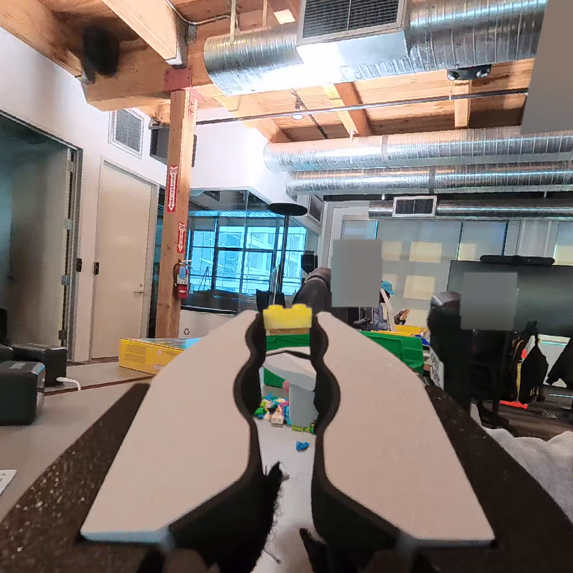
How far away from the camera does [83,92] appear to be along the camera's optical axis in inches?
183.91

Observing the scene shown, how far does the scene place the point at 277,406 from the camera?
22.66 inches

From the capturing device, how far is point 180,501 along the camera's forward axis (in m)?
0.06

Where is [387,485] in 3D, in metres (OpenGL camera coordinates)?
(0.018, -0.036, -0.066)

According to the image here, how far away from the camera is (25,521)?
59 mm

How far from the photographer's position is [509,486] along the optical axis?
6.6 centimetres

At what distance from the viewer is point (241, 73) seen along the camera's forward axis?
3.28 meters

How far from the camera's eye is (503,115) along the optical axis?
5.09 metres

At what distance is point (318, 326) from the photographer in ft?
0.38

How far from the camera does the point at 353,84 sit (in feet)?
15.82

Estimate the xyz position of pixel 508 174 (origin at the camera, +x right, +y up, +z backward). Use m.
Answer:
(2.711, 1.262, -5.135)

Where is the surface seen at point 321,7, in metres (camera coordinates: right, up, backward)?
(0.220, 1.697, -2.826)
